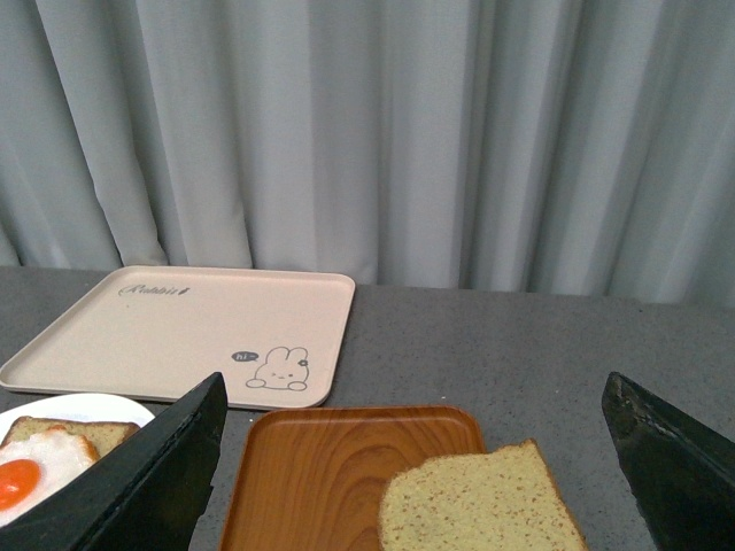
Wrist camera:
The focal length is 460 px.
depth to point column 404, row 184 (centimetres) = 63
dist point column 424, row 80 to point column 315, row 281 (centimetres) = 32
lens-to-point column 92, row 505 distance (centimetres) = 6
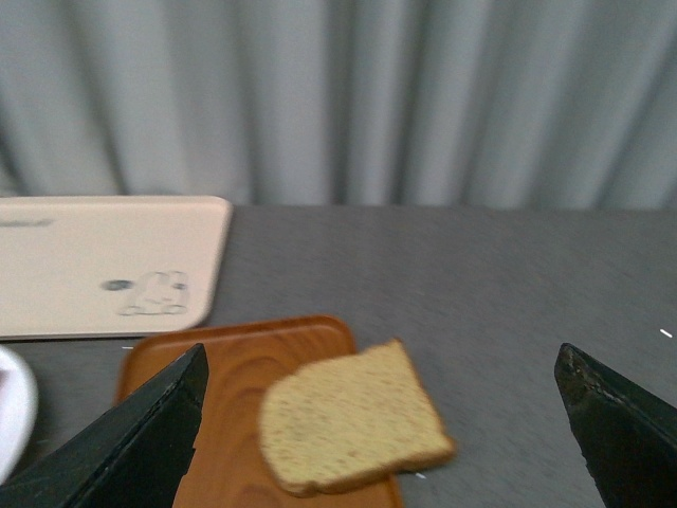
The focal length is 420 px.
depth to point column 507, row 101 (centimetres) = 63
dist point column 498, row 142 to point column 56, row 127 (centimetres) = 63
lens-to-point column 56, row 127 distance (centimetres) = 55
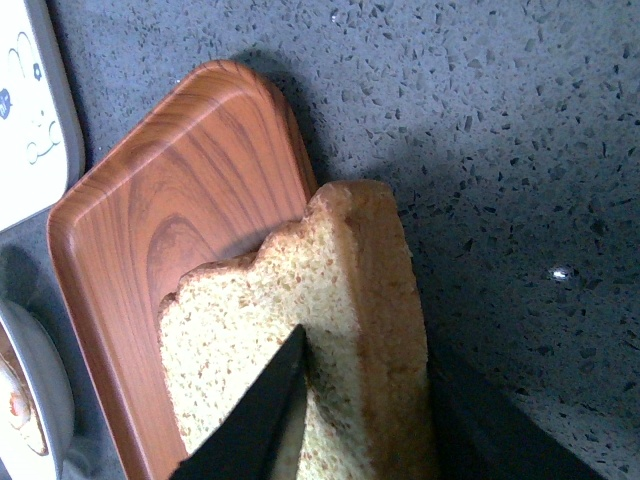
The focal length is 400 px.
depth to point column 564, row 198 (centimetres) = 9
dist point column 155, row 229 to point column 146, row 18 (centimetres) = 9
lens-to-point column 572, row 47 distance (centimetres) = 8
